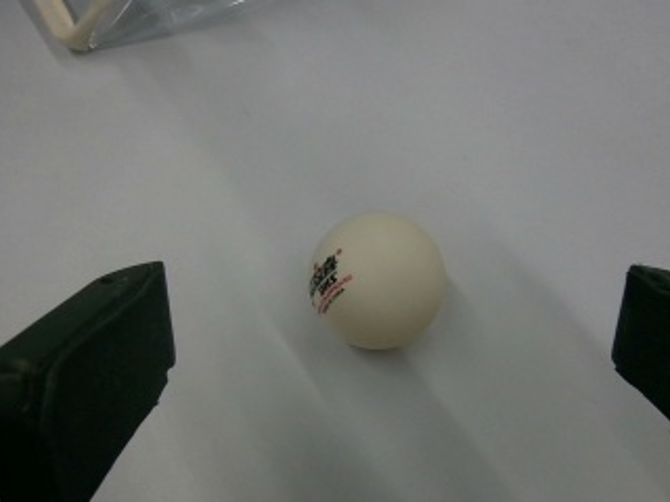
- What's the z-distance of point 26,226 from the camera?
- 15.9 centimeters or so.
- Is point 532,168 nearer the camera than point 384,364 is?
- no
- What distance is point 593,47 from the camera at?
- Close to 21.4 centimeters.
